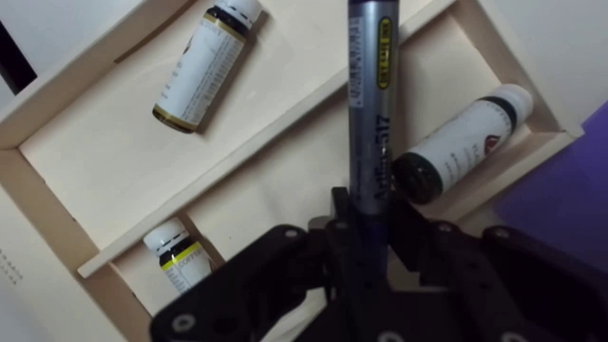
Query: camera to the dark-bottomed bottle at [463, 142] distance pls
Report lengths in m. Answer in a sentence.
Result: The depth is 0.152 m.
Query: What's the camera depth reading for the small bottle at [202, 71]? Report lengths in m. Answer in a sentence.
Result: It's 0.179 m away.
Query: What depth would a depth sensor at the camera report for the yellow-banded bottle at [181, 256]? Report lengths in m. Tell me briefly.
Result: 0.194 m, roughly.
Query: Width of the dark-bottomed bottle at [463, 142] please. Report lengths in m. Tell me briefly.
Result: roughly 0.023 m
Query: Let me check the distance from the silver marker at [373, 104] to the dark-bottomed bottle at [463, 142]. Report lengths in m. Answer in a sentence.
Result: It comes to 0.050 m.
